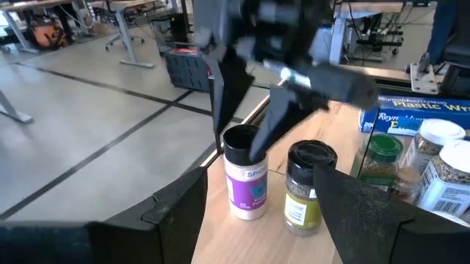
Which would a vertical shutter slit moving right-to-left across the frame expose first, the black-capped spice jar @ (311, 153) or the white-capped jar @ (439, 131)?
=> the white-capped jar
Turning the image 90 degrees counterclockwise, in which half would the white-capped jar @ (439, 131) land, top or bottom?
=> top
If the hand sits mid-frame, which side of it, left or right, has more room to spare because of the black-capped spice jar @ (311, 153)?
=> left
